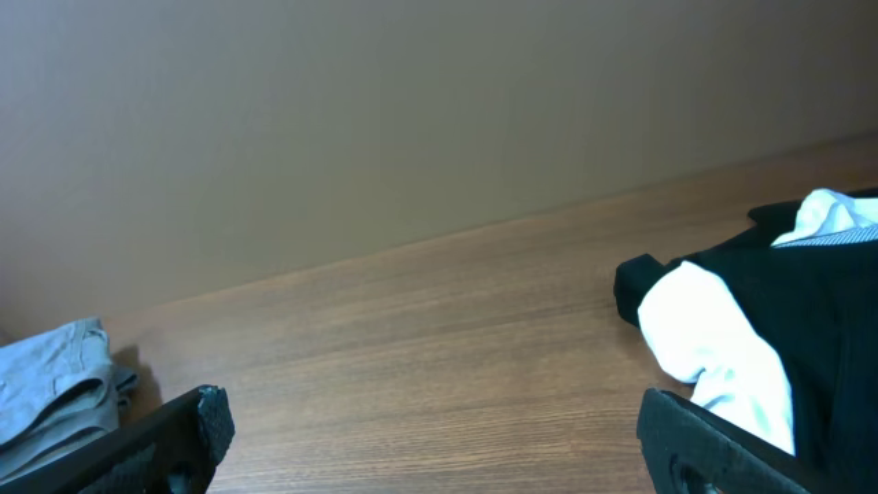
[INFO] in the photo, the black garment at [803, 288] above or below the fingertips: above
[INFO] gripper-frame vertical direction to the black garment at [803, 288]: down
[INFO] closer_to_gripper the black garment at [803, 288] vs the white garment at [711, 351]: the white garment
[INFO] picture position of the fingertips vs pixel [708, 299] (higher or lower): lower
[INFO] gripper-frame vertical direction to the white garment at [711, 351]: down
